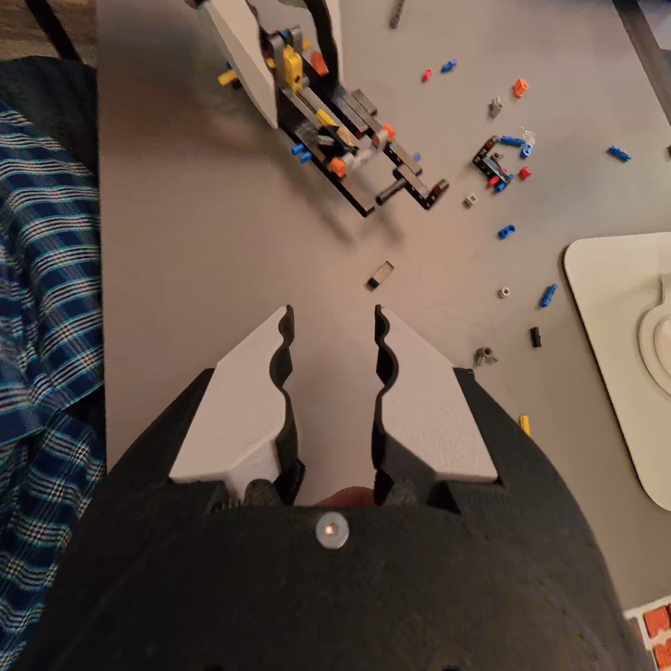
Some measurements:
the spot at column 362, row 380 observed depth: 19.3 cm
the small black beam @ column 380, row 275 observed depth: 20.7 cm
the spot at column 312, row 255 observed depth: 20.6 cm
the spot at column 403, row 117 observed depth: 25.1 cm
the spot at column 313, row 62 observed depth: 20.3 cm
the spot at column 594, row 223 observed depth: 26.8 cm
